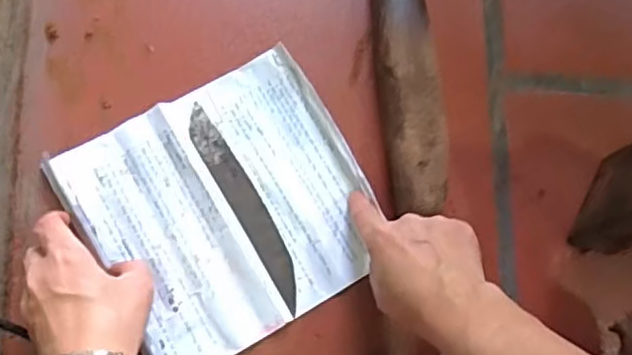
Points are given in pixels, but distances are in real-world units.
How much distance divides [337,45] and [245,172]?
14.8 centimetres

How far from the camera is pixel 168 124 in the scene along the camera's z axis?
0.545 m

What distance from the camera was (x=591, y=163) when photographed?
0.565m

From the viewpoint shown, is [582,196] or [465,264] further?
[582,196]

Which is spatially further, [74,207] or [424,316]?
[74,207]

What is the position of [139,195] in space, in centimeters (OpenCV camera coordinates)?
(-14.4, 1.5, 53.2)

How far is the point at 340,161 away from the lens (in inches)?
21.59

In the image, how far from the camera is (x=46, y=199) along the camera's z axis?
0.532 meters

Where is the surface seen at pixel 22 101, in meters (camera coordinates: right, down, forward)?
(-0.245, -0.064, 0.547)

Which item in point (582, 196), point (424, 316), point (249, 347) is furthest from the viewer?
point (582, 196)

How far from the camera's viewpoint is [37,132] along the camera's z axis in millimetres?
540

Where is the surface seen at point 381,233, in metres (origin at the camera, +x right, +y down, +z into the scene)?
(0.046, 0.039, 0.455)

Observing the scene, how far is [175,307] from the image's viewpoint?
508 millimetres

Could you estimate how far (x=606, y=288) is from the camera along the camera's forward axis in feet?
1.752

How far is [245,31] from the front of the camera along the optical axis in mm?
578

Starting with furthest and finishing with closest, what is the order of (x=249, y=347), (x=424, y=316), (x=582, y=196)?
(x=582, y=196) → (x=249, y=347) → (x=424, y=316)

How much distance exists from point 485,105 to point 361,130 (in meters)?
0.123

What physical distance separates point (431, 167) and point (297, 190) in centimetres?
11.5

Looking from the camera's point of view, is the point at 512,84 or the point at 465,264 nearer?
the point at 465,264

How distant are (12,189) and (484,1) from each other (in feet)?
1.475

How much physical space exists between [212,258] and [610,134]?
1.199ft

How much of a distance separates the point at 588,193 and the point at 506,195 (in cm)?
7.0

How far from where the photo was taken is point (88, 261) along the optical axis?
1.441 ft
